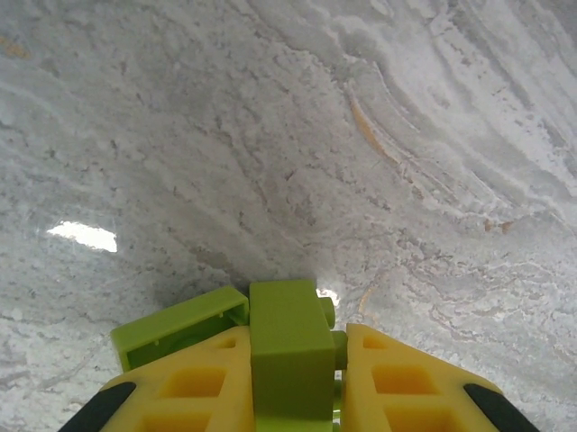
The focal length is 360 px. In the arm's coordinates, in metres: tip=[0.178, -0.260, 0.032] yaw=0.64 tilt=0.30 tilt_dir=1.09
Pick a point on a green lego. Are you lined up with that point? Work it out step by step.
Green lego: pixel (288, 337)
Spot straight below the gripper: (297, 349)
Offset right in the image ≈ -0.004 m
Offset up in the image ≈ 0.011 m
Image right, in the arm's axes = (cos(yaw), sin(yaw)) = (cos(0.64), sin(0.64)) = (0.802, 0.597)
Image up, in the arm's axes = (-sin(yaw), cos(yaw)) = (-0.597, 0.802)
Move = offset right · image right + offset up · image up = -0.004 · (0.802, 0.597) + 0.011 · (-0.597, 0.802) = (-0.010, 0.006) m
Target = tip + move = (0.178, -0.260) + (-0.010, 0.006) = (0.168, -0.254) m
Distance to move = √((-0.010)² + 0.006²) = 0.012 m
Lined up (within 0.02 m)? 0.012 < 0.02, so yes
